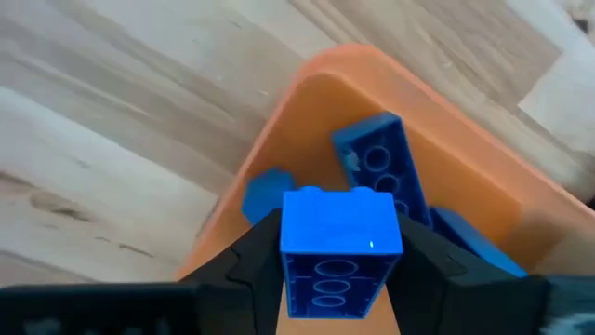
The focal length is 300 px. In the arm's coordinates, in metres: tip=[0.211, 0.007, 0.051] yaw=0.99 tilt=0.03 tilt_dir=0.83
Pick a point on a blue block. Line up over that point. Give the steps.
Blue block: at (341, 245)
Spot straight below the gripper: (332, 219)
Error right in the picture ≈ -0.002 m
Error up in the picture ≈ 0.012 m (measured in the arm's xy plane; from this camera angle, the point appears below the landing spot)
Picture right, in the arm's axes = (cos(yaw), sin(yaw)) = (cos(0.99), sin(0.99)) = (0.549, 0.836)
Picture up, in the arm's axes = (-sin(yaw), cos(yaw)) = (-0.836, 0.549)
Move = error right * picture right + error up * picture up = -0.002 * (0.549, 0.836) + 0.012 * (-0.836, 0.549) = (-0.011, 0.005) m
Target = tip + move = (0.211, 0.007) + (-0.011, 0.005) = (0.200, 0.012) m
Length of the move = sqrt((-0.011)^2 + 0.005^2) = 0.012 m
Lined up already (within 0.02 m)? 0.012 < 0.02, so yes
